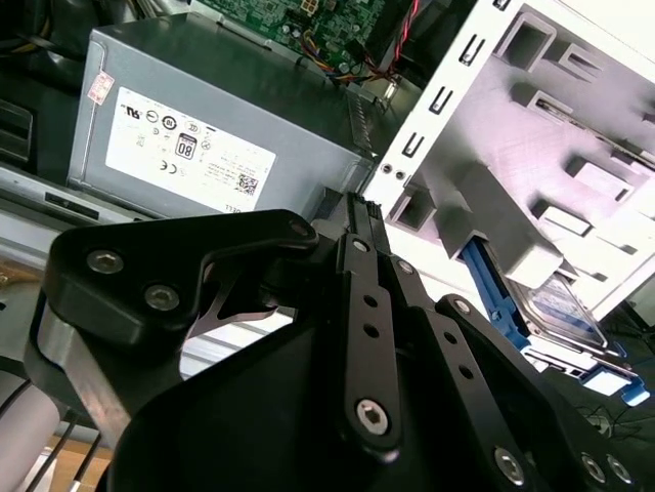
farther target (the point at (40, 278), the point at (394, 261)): the point at (40, 278)
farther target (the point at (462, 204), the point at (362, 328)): the point at (462, 204)
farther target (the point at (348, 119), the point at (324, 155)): the point at (348, 119)
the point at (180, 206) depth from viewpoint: 216 mm
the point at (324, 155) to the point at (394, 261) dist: 93 mm
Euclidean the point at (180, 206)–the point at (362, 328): 162 mm
